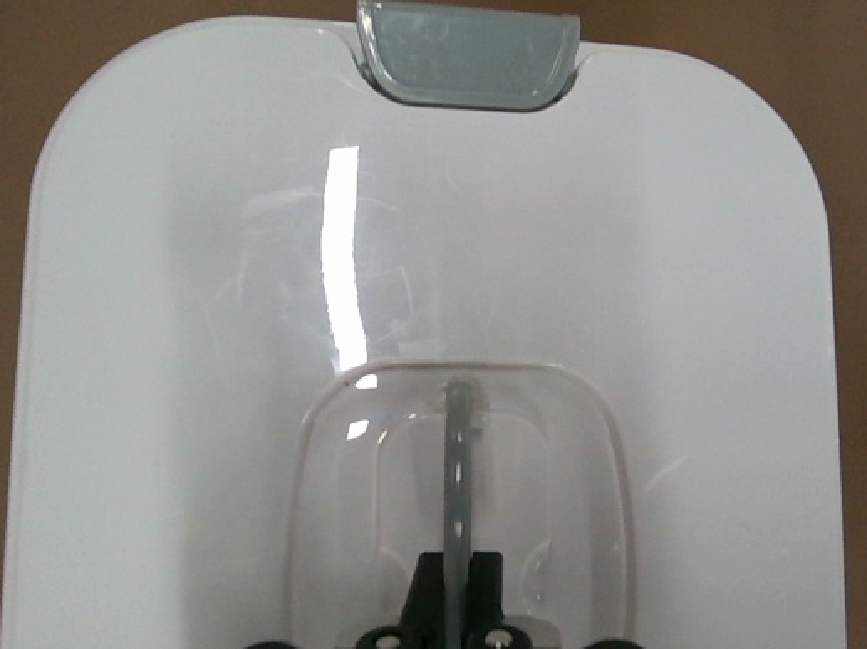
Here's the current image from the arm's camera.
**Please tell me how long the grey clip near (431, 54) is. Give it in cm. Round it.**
6 cm

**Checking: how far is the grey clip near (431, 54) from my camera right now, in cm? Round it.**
19 cm

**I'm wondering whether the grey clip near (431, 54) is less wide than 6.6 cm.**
Yes

